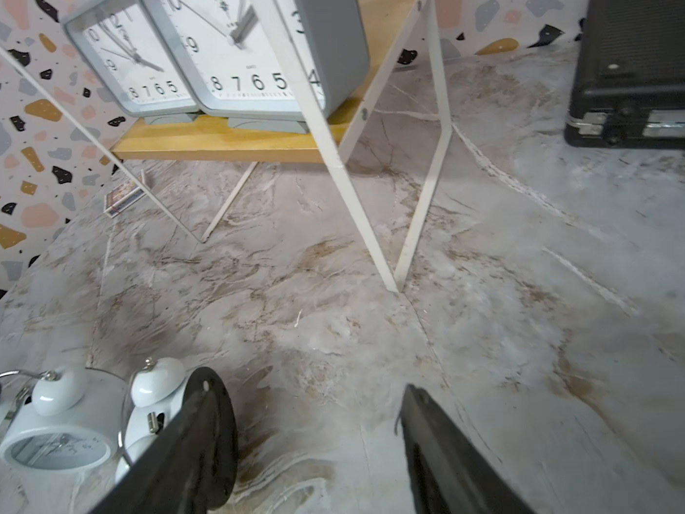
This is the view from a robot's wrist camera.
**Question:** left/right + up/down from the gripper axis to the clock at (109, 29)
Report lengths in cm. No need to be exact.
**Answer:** 17 to the left, 10 up

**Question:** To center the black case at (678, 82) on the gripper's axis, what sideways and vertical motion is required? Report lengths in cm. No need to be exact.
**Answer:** 27 to the right, 6 up

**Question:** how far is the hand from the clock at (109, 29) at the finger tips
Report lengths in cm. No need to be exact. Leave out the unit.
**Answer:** 32

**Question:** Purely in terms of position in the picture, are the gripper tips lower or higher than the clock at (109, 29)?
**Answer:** lower

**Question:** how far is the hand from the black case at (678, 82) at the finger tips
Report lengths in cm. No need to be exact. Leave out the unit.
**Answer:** 34

